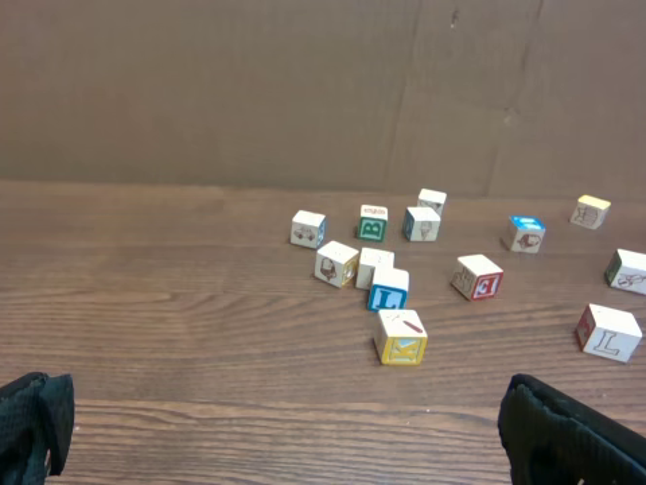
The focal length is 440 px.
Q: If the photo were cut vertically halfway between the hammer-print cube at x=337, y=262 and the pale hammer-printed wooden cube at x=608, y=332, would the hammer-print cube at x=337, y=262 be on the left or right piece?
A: left
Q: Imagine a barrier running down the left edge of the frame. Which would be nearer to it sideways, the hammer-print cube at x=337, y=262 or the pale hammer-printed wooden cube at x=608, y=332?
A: the hammer-print cube
